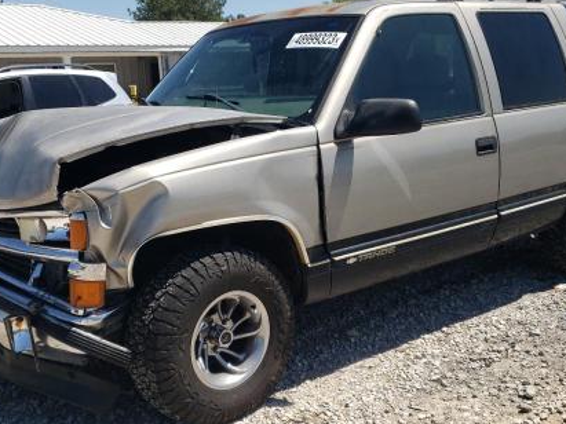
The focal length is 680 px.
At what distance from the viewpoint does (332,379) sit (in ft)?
12.8

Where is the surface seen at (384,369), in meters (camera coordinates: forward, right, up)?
(3.98, 0.60, -0.93)

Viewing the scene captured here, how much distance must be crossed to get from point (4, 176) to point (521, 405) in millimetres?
2838

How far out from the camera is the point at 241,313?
344 cm

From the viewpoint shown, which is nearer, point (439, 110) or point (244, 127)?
point (244, 127)

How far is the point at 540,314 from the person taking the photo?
4758 mm

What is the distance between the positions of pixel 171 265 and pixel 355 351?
1.62m

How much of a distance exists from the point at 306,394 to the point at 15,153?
1953 mm

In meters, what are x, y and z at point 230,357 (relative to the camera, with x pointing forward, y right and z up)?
(3.47, -0.27, -0.75)

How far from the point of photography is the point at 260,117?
3475 millimetres

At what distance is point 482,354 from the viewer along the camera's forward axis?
13.6 feet

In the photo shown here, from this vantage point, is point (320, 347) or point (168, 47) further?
point (168, 47)

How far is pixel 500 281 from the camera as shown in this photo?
18.0ft

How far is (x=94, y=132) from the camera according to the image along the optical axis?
319 cm

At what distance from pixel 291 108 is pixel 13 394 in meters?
2.24

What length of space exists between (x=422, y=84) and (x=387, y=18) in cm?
44

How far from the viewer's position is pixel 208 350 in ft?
10.9

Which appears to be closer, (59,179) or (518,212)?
(59,179)

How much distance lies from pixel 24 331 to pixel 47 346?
125mm

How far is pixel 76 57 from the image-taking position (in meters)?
23.4

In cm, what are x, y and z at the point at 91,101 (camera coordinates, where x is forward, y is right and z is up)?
(924, -257, 148)

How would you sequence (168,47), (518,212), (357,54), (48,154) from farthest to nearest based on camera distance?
(168,47)
(518,212)
(357,54)
(48,154)

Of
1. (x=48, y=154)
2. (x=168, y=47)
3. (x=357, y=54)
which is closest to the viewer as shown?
(x=48, y=154)
